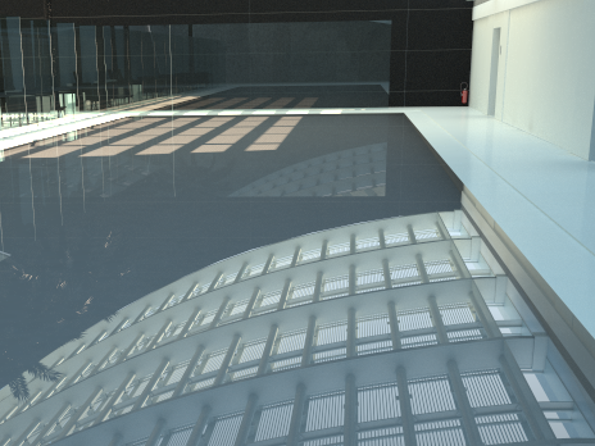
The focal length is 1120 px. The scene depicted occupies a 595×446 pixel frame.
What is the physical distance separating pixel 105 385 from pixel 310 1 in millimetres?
34065

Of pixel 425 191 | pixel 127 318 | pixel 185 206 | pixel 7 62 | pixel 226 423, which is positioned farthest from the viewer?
pixel 7 62

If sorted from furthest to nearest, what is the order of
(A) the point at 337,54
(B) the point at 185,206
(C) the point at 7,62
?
1. (A) the point at 337,54
2. (C) the point at 7,62
3. (B) the point at 185,206

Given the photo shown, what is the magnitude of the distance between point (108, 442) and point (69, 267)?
483cm

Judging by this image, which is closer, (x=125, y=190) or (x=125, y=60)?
(x=125, y=190)

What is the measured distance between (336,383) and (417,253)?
14.5ft

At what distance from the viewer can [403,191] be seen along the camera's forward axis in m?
15.2

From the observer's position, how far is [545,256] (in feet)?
33.1

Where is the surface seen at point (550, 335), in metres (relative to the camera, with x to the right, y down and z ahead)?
(1.60, 0.71, 7.22)

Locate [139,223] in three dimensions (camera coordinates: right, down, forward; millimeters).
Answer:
(-1721, 4, 12404)

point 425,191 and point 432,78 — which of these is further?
point 432,78

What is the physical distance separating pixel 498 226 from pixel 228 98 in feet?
88.6

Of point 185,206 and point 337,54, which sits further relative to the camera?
point 337,54

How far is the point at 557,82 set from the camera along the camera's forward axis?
22.5m

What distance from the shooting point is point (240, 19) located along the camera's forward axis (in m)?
39.4

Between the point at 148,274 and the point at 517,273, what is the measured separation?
3.01 meters

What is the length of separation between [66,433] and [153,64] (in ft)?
111

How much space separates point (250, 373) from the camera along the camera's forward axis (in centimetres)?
629

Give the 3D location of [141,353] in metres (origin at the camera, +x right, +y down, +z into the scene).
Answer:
(-0.94, 0.77, 6.75)

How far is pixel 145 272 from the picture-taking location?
9.47 m

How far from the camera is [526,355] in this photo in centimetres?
670

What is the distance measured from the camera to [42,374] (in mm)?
6251

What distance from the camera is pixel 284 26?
38.0 meters
